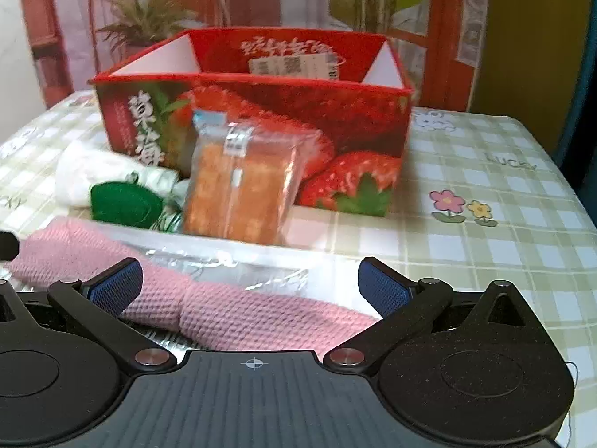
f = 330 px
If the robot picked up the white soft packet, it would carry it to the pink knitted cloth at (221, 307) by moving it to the right in the frame.
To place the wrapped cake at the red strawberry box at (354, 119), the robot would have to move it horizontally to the right in the image.
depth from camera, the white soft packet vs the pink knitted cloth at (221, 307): farther
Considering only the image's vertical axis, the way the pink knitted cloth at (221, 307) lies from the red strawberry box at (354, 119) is down.
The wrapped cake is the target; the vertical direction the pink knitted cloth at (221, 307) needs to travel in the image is up.
